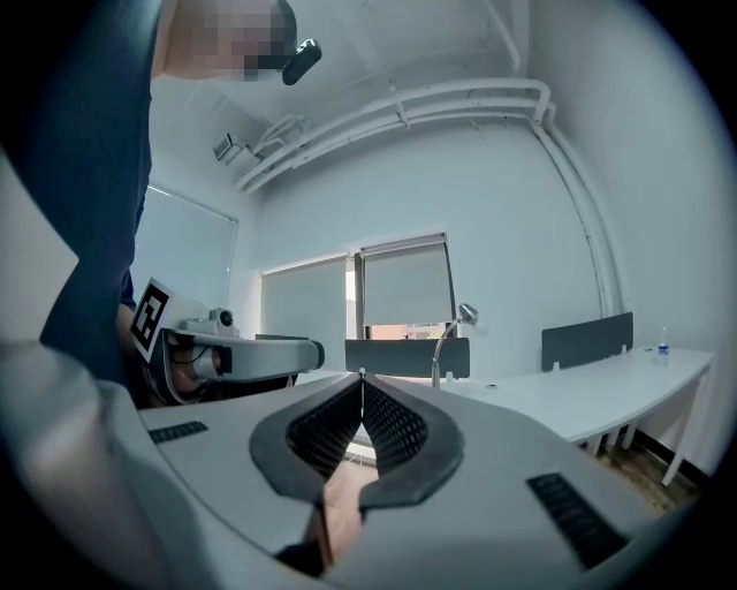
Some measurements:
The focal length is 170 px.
Q: Is the lamp near (468, 312) in excess of 0.69 metres from the lens?
A: no
Q: Between the lamp near (468, 312) and the spot at (275, 202), how far is it?
A: roughly 2.41 metres
Q: What's the distance to the spot at (363, 257) from the camera position?
A: roughly 1.52 metres
Q: Depth reading at the spot at (351, 219)?
A: roughly 1.42 metres
Q: whats closer to the camera the spot at (385, 372) or the spot at (296, 280)
A: the spot at (385, 372)
Q: Estimate depth: the spot at (263, 371).
A: roughly 0.09 metres
